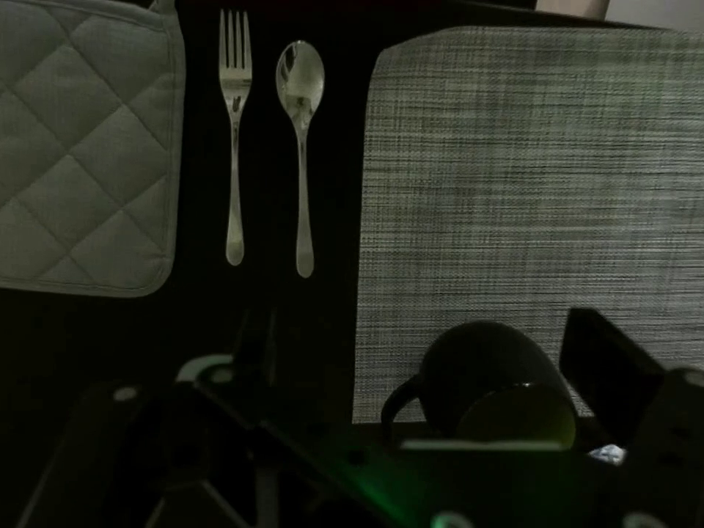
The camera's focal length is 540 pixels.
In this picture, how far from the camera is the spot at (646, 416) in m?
0.10

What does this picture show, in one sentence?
A dim view from a gripper's camera shows a fork, a spoon, a quilted pot holder, a woven placemat and a dark mug on a black surface.

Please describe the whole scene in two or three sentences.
On a dark surface, a silver fork and spoon lie side by side between a grey quilted pad on the left and a grey woven placemat on the right. A dark mug is at the lower edge of the placemat, close to the gripper's black parts at the bottom of the view. The lighting is dim, with a faint green glow on the gripper.

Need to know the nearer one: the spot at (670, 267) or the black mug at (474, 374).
black mug at (474, 374)

